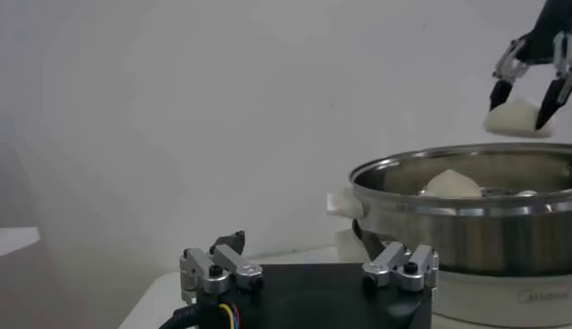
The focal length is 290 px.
[request] closer to camera: the spot at pixel (x=176, y=123) or the steamer at (x=466, y=223)?
[reply] steamer at (x=466, y=223)
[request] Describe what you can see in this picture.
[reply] Your gripper is at the bottom of the view, facing a plain pale wall, while on the right another robotic gripper holds a white bun above a round metal steamer pot with another white bun inside.
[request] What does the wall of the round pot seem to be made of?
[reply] It seems to be made of shiny metal, likely stainless steel.
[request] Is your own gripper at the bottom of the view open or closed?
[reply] It's open.
